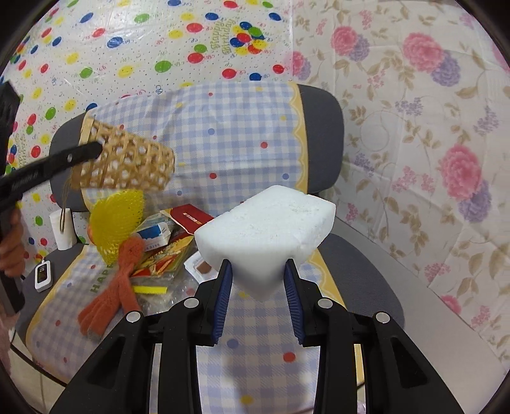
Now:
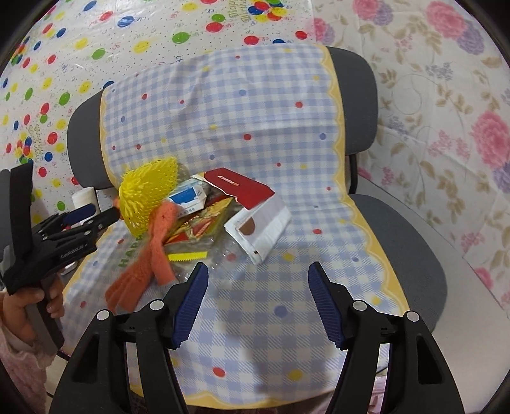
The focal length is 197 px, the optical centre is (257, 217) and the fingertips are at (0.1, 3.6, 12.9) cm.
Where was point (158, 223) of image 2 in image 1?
[125, 256]
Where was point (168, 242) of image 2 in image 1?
[133, 275]
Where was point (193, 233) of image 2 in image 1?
[156, 269]
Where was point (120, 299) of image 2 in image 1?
[91, 323]
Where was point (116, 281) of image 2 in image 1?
[88, 305]
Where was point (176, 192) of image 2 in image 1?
[143, 227]
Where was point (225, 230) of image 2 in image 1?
[185, 268]
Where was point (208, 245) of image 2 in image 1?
[169, 280]
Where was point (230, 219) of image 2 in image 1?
[190, 258]
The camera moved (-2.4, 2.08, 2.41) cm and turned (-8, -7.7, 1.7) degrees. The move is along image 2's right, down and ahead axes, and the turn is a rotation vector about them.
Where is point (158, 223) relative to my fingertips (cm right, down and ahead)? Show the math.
Match in image 1: (125, 256)
Lens distortion: too large to triangulate
Depth by eye ≈ 26.4 cm
Right of the camera ≈ -14.6 cm
Down from the camera ≈ 0.9 cm
Offset = (right, down, depth) - fingertips = (-14.6, 0.9, 26.4) - (0.1, 3.6, 12.9) = (-14.7, -2.7, 13.5) cm
Would the fingertips close on that exact spot? no
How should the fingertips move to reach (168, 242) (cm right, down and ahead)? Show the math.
Match in image 1: (133, 275)
Lens distortion: too large to triangulate
Depth by eye ≈ 24.3 cm
Right of the camera ≈ -11.9 cm
Down from the camera ≈ 3.4 cm
Offset = (right, down, depth) - fingertips = (-11.9, 3.4, 24.3) - (0.1, 3.6, 12.9) = (-12.0, -0.2, 11.4) cm
Would the fingertips close on that exact spot? no
